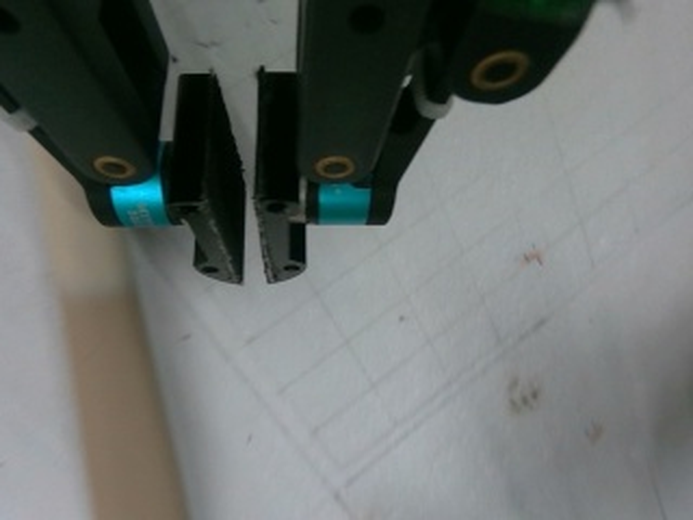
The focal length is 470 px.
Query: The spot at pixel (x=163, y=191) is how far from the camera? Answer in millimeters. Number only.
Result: 74
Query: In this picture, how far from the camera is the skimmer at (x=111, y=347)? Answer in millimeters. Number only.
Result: 96
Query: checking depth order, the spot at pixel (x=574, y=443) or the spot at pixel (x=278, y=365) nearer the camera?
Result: spot at pixel (x=278, y=365)
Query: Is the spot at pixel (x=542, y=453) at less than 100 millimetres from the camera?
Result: No.
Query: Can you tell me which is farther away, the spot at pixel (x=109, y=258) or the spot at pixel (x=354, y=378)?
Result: spot at pixel (x=354, y=378)
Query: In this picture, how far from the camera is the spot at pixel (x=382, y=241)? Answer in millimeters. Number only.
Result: 142
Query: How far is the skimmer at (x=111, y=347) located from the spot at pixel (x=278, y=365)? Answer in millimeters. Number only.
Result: 52
